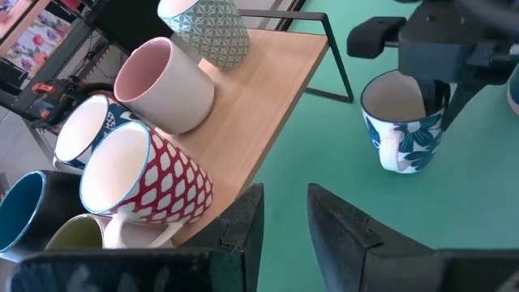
the blue-flowered mug at (x=404, y=130) ahead of fingertips along the gripper's axis = 15.3 centimeters
the dark blue mug at (x=40, y=203) ahead of fingertips along the gripper's axis = 12.5 centimeters
in-hand camera vertical offset from the gripper's centerline to the dark blue mug at (x=40, y=203) = down: 8.3 centimeters
sideways alignment to the dark blue mug at (x=40, y=203) = left: 22.8 centimeters
the blue-flowered mug at (x=404, y=130) horizontal offset from tool tip = right: 13.0 centimeters
